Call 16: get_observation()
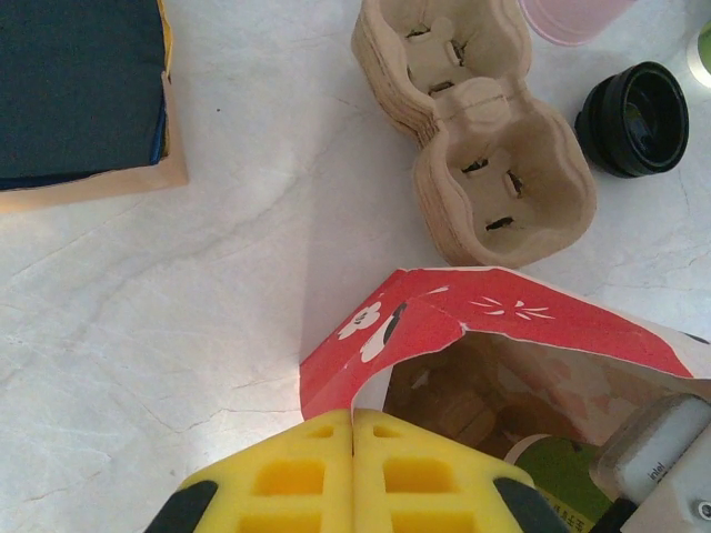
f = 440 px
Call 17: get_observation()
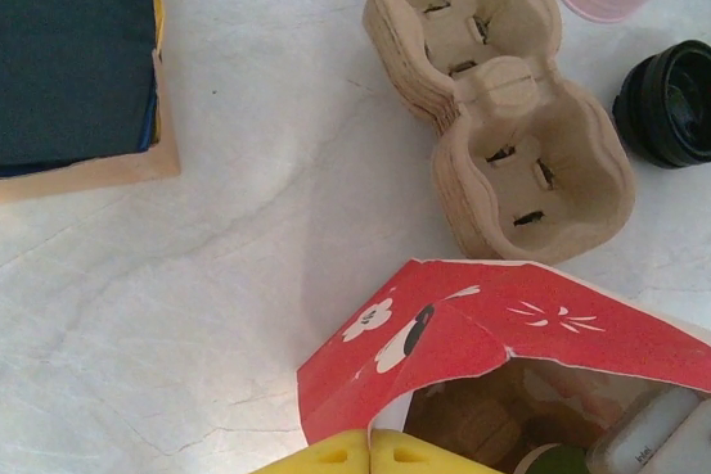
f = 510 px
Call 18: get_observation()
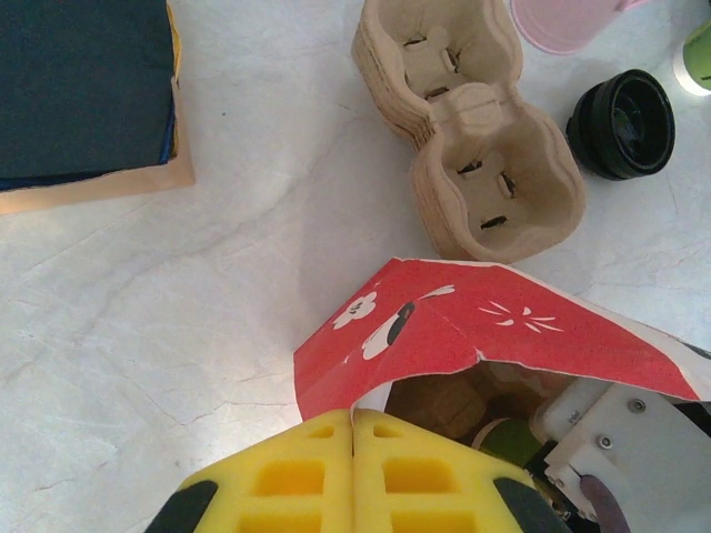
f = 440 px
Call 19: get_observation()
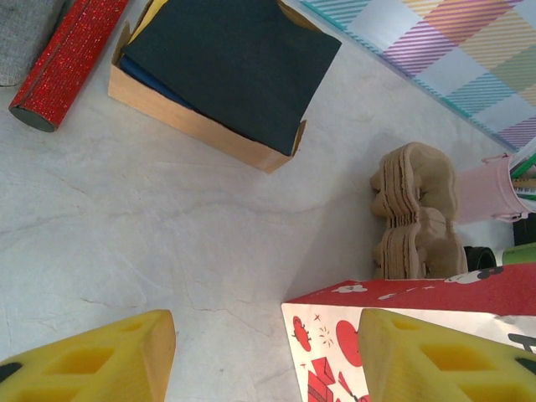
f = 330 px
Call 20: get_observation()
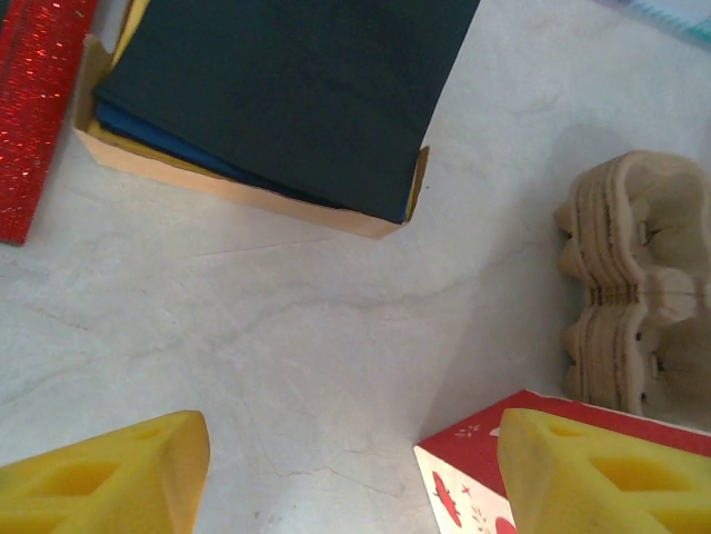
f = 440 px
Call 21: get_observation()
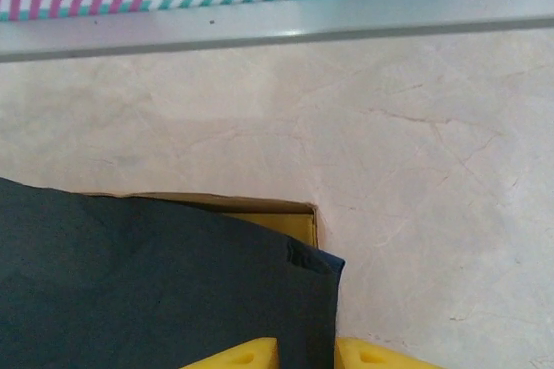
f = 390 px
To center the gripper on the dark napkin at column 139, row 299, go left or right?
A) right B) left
B)

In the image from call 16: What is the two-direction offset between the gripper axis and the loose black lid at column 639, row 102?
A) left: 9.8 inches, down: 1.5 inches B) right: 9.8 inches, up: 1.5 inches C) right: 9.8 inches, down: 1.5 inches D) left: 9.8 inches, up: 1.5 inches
B)

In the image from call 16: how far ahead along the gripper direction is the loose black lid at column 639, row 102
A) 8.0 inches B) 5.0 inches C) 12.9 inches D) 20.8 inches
C)

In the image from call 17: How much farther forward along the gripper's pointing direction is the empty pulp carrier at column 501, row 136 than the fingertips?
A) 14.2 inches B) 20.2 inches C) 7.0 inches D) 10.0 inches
D)

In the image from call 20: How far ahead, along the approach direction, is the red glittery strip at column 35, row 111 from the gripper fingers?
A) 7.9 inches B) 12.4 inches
A)

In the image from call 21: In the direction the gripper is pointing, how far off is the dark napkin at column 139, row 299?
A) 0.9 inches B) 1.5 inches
B)

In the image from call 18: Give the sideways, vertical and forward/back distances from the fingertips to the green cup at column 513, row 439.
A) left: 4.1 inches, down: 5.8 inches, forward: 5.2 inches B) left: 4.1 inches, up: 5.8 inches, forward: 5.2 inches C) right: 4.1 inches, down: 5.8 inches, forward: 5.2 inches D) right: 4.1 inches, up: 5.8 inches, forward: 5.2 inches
C)

